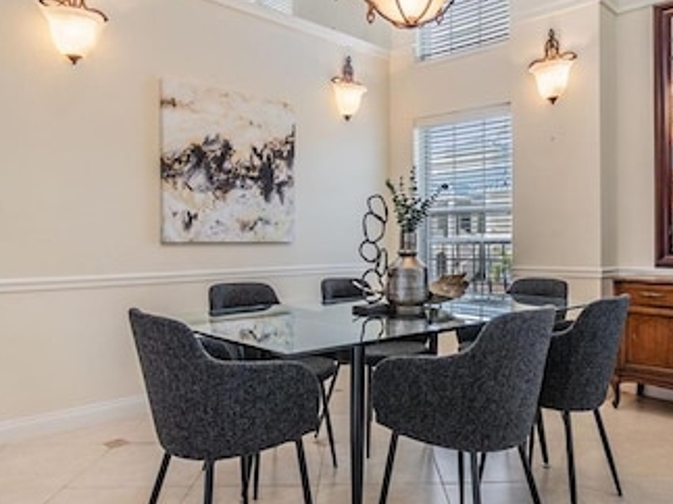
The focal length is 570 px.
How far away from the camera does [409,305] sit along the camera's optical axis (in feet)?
8.63

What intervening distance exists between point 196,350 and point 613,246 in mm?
3376

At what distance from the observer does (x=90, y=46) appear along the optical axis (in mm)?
3571

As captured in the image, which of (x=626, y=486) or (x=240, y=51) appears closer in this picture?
(x=626, y=486)

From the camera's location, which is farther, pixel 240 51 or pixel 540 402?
pixel 240 51

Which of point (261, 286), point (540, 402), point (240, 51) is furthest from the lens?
point (240, 51)

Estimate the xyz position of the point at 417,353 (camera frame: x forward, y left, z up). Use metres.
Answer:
(3.05, -0.45, -0.55)

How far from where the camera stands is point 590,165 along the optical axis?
3.98 meters

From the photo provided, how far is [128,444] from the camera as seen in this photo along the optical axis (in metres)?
3.34

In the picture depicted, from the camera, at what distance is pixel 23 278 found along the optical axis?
11.3 feet

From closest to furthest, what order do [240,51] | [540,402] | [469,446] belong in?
[469,446], [540,402], [240,51]

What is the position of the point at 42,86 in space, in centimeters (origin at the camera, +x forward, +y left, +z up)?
(349, 169, 97)

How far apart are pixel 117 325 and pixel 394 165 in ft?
9.35

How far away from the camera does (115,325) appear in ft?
12.5

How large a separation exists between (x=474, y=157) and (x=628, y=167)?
4.40 feet

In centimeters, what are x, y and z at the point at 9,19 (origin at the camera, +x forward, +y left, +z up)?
(337, 181, 130)

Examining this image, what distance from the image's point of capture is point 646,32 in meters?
3.94

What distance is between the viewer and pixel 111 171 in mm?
3768

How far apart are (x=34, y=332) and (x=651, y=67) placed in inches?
174

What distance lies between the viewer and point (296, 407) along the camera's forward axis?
1.97 metres

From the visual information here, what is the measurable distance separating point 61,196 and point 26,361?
0.98m

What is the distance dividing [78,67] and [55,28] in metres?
0.25

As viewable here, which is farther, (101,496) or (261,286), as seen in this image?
(261,286)
